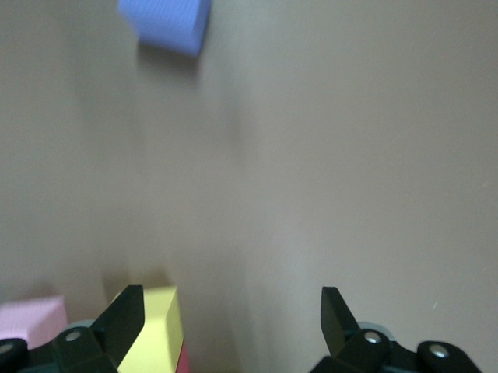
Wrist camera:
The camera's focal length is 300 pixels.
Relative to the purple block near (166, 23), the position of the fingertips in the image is lower.
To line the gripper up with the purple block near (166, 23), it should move 57 millimeters left and 186 millimeters up.
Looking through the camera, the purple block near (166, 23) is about 234 millimeters away.
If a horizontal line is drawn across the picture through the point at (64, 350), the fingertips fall above it.
